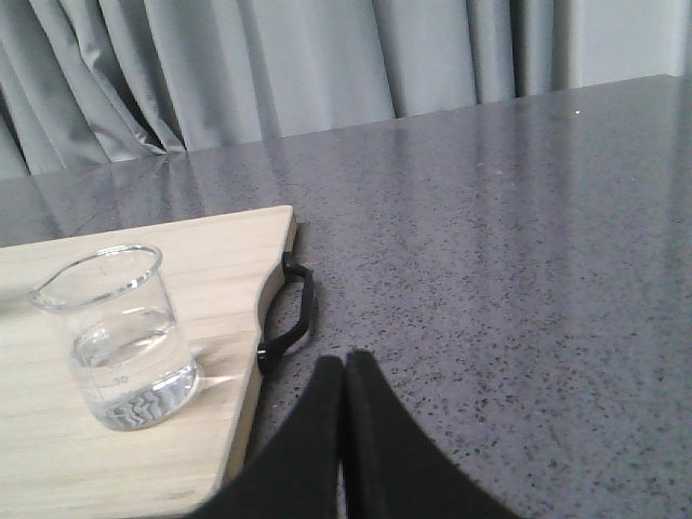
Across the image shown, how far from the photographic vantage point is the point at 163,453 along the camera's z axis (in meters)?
0.199

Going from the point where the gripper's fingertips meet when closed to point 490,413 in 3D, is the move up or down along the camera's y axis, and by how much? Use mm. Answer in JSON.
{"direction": "down", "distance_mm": 36}

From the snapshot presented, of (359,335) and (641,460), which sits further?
(359,335)

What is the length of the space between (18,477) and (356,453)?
0.580ft

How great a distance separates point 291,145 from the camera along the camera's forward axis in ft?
2.255

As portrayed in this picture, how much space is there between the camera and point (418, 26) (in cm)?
69.3

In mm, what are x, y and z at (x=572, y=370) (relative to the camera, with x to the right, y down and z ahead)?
(97, 53, 232)

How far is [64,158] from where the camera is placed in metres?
0.753

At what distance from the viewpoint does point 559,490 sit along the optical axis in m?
0.181

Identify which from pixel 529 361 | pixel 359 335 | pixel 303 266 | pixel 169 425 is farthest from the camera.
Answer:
pixel 303 266

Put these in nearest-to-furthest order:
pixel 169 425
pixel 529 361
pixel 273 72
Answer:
pixel 169 425 < pixel 529 361 < pixel 273 72

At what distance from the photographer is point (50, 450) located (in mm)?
211

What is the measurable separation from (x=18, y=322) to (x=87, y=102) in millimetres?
496

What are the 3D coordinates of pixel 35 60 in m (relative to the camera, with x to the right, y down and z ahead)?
(-0.408, -0.244, 0.692)

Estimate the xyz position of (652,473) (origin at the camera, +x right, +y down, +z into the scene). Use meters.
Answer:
(0.103, 0.076, 0.181)

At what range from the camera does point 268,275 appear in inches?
12.61

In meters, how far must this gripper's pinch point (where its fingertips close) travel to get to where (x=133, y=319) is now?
0.115

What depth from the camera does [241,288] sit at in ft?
1.012

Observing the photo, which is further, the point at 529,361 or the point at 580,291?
the point at 580,291

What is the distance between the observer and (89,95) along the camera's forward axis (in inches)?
28.03

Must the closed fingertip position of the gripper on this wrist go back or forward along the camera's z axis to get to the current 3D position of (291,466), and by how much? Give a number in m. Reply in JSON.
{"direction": "back", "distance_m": 0.045}

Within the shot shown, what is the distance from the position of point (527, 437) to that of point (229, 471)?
0.112 meters

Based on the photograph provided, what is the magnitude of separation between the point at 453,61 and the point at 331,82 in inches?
6.44

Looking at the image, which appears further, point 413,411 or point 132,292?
point 413,411

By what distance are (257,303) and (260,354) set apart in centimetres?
4.4

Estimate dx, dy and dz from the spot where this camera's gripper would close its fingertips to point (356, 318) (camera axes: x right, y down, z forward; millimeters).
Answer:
(3, 8, 178)

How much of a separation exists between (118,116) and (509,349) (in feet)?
2.132
